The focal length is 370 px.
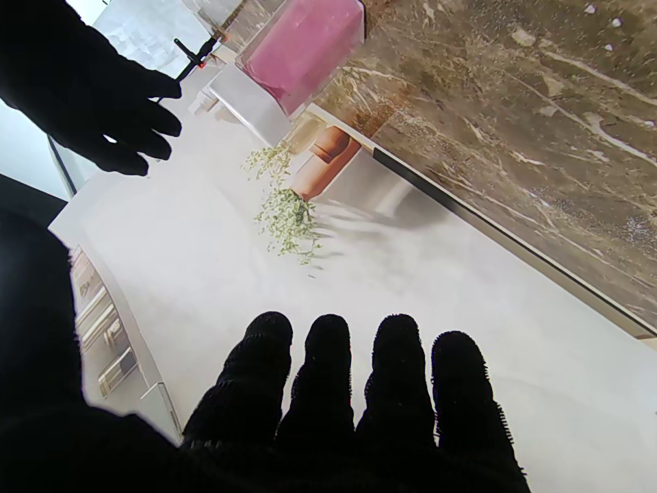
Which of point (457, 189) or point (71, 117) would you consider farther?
point (457, 189)

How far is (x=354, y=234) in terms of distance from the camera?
0.700 metres

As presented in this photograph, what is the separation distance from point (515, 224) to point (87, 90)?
45.4cm

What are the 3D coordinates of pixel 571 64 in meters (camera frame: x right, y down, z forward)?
(0.129, -0.097, 0.212)

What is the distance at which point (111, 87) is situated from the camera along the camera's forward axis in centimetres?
26.2

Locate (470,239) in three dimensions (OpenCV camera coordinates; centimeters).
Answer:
(22.2, -1.1, 61.6)

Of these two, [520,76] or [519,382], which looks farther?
[519,382]

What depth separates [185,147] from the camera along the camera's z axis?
3.185ft

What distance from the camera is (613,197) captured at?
279 mm

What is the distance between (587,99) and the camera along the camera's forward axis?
22.3cm

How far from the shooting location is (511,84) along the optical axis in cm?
25.9

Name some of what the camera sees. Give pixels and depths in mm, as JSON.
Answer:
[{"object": "bottle", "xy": [302, 51], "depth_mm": 309}]

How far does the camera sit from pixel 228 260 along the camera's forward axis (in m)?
0.782

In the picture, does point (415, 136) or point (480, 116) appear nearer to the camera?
point (480, 116)

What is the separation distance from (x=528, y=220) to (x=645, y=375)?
0.254m

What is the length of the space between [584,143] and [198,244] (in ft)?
2.421

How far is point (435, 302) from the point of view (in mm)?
604

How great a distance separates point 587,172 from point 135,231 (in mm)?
939
